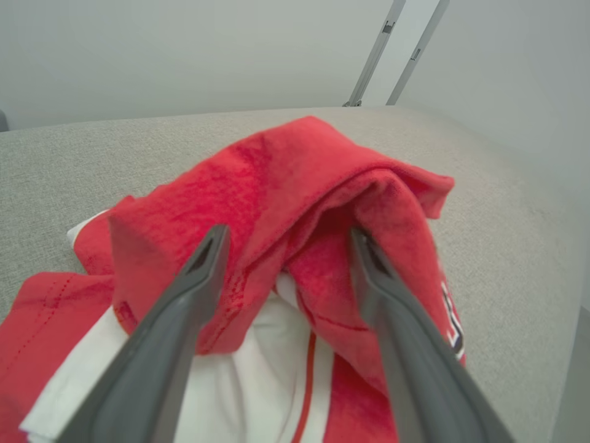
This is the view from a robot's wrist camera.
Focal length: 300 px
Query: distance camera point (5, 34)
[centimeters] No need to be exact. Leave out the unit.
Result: 40
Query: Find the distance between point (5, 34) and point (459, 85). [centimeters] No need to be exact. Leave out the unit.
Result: 108
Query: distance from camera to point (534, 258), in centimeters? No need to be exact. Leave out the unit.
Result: 39
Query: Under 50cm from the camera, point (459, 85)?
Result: No.
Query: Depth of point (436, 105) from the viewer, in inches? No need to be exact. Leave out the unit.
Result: 39
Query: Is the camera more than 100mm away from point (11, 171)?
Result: Yes.
